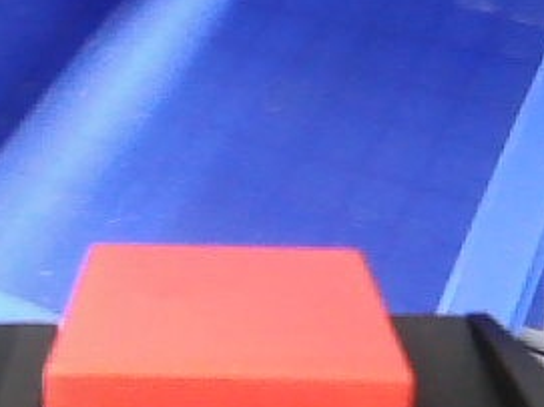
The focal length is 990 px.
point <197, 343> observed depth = 3.6 inches
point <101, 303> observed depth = 3.9 inches
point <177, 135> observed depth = 20.8 inches
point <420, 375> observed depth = 4.0 inches
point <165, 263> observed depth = 4.3 inches
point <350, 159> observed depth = 19.7 inches
